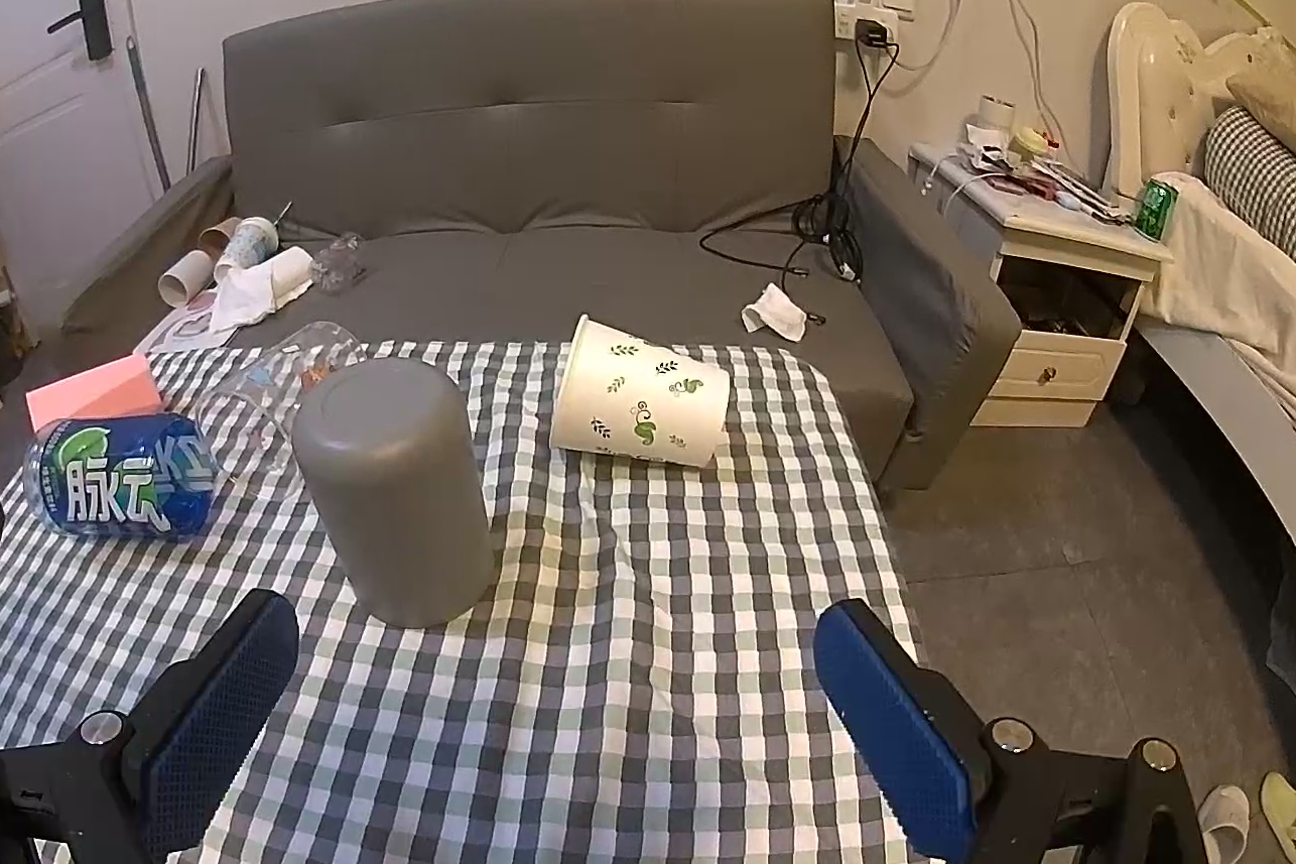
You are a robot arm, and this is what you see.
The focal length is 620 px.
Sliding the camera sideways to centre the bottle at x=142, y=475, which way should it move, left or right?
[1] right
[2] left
2
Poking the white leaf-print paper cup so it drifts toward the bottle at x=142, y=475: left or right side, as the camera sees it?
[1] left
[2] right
2
